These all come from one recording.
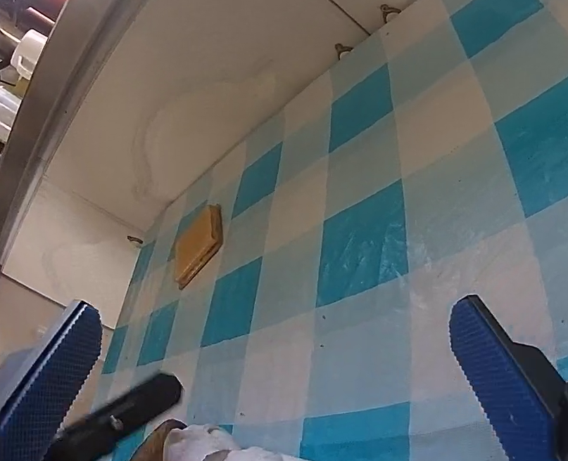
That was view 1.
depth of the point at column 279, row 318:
238 mm
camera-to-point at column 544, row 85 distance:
161 mm
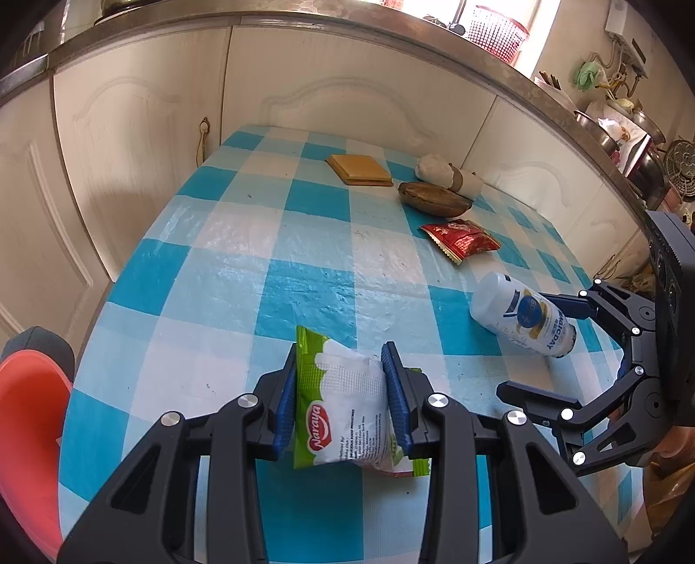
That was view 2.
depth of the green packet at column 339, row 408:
86 mm
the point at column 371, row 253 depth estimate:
198 mm
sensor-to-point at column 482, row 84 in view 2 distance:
277 mm
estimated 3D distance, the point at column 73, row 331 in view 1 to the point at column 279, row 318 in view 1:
153 mm
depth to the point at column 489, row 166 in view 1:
170 mm
